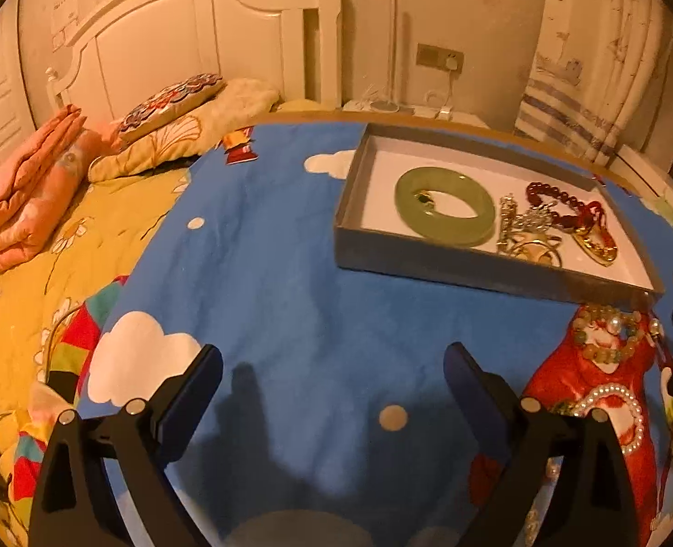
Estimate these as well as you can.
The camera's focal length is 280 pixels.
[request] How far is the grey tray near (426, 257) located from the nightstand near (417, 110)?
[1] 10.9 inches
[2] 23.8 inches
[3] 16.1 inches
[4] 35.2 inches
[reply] [4]
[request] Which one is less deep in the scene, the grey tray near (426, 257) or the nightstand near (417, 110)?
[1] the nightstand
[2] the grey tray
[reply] [2]
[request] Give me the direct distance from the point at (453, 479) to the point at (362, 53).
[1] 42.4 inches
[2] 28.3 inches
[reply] [1]
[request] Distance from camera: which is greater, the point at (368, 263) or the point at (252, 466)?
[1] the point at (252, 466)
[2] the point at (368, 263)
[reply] [2]
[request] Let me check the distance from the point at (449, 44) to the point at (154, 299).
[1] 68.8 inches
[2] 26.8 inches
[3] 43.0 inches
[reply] [3]
